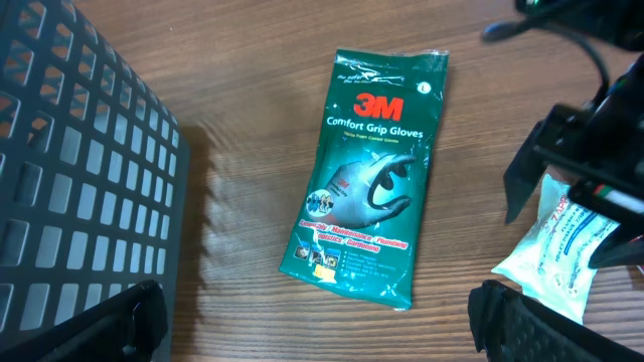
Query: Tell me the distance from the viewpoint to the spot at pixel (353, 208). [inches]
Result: Roughly 14.0 inches from the viewpoint.
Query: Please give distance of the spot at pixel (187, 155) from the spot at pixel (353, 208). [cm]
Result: I get 22.8 centimeters.
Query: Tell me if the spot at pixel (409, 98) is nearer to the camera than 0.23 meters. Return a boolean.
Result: False
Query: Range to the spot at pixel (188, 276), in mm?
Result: Its depth is about 385 millimeters.
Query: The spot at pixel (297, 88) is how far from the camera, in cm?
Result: 43.6 centimeters.
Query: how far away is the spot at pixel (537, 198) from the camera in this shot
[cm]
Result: It's 34.1 centimeters away.
